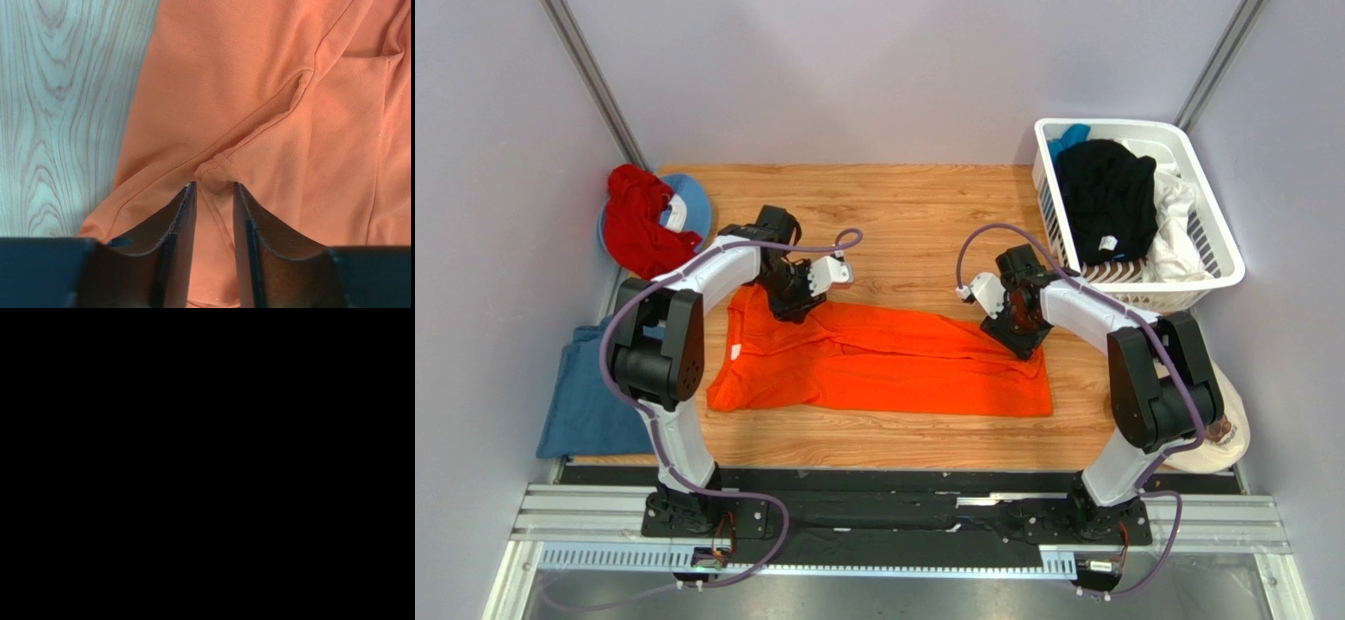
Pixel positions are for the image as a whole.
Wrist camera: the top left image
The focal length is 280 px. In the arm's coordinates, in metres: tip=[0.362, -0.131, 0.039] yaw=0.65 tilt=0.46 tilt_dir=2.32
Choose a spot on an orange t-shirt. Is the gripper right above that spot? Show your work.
Orange t-shirt: pixel (325, 96)
Where the gripper would land: (216, 183)
Offset right in the image: about 0.057 m
Offset up in the image: about 0.047 m
Image right, in the arm's axes = (cos(yaw), sin(yaw)) = (cos(0.65), sin(0.65)) = (0.796, 0.605)
Image up, in the arm's axes = (-sin(yaw), cos(yaw)) = (-0.605, 0.796)
Move = offset right * image right + offset up * image up = 0.057 * (0.796, 0.605) + 0.047 * (-0.605, 0.796) = (0.017, 0.072) m
Goal = tip + move = (0.362, -0.131) + (0.017, 0.072) = (0.379, -0.059) m
Length of the move = sqrt(0.017^2 + 0.072^2) = 0.074 m
Lined up (within 0.02 m)? 0.074 >= 0.02, so no
